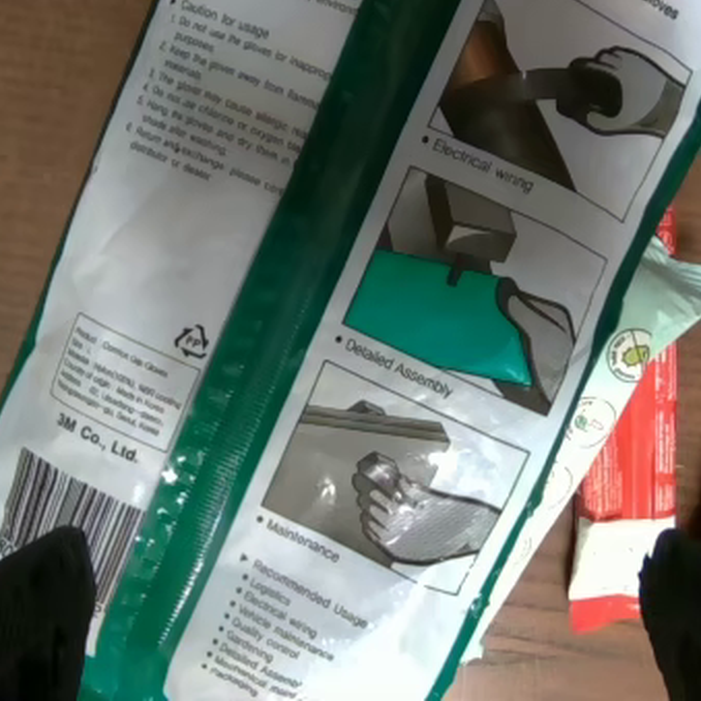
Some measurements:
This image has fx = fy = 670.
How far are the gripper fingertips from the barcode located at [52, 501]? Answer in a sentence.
It measures 99 millimetres.
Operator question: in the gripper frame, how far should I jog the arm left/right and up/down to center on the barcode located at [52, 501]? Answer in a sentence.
Move 74 millimetres to the left and 35 millimetres down.
